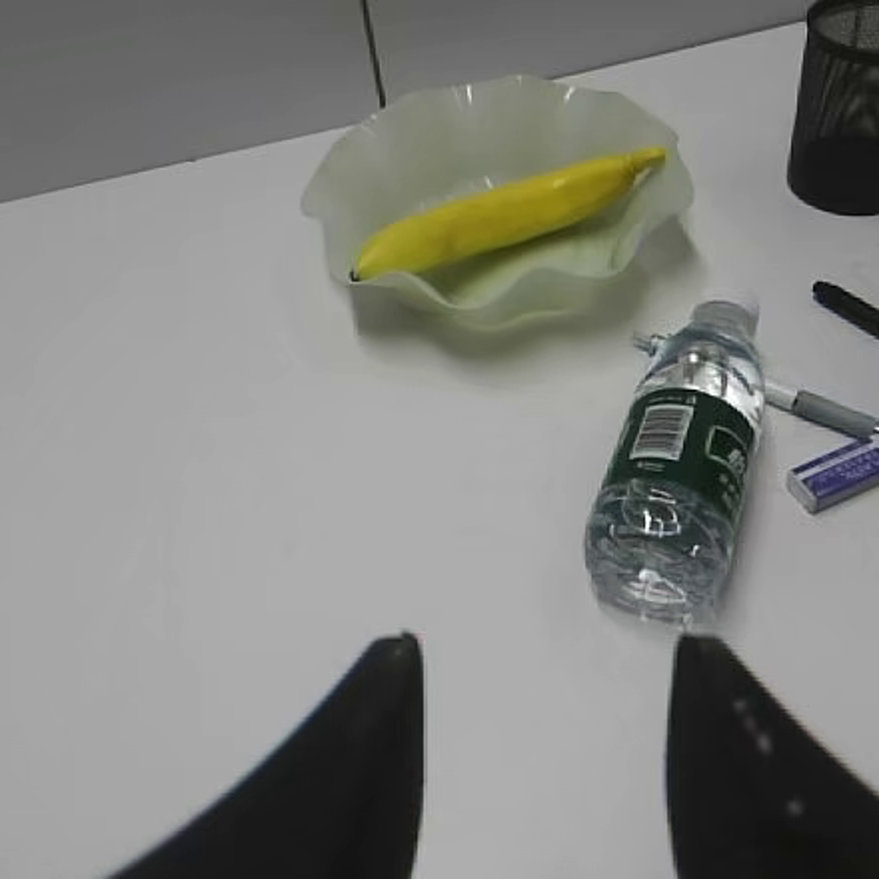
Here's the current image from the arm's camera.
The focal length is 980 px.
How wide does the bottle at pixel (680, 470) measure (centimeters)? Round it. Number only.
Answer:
6
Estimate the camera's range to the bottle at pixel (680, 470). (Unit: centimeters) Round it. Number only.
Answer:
39
